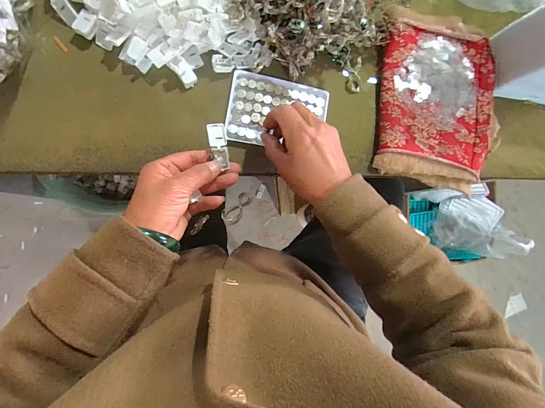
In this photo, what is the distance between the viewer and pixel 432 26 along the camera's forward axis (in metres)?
0.41

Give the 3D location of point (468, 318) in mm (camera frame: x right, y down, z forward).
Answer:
(185, 109, 277)

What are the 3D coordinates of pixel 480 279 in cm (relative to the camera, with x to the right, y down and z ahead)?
(83.7, 30.4, 117.5)

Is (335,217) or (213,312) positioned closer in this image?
(213,312)

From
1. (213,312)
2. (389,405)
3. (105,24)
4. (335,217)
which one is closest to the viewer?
(389,405)

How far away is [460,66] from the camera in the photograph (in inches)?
16.34

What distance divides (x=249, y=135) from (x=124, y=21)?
0.635ft

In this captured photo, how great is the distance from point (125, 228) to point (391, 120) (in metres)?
0.35

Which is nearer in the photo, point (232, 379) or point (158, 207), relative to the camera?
point (232, 379)

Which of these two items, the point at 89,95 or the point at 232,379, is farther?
the point at 89,95

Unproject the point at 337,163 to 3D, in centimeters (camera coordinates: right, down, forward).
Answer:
(6.7, -4.2, 30.4)

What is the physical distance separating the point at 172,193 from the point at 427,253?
0.26 m

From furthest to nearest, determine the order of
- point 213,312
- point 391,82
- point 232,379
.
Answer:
point 391,82
point 213,312
point 232,379

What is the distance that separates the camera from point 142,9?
325 mm

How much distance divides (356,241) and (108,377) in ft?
0.75

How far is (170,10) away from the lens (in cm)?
34.1

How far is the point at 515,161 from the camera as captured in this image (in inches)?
18.01

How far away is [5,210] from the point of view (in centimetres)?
94.7

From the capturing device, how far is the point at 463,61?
1.373ft

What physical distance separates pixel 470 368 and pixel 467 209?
0.74 meters

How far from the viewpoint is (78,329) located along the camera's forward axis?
0.772ft

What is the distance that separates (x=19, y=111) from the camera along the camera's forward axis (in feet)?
1.10

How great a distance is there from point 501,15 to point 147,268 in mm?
598
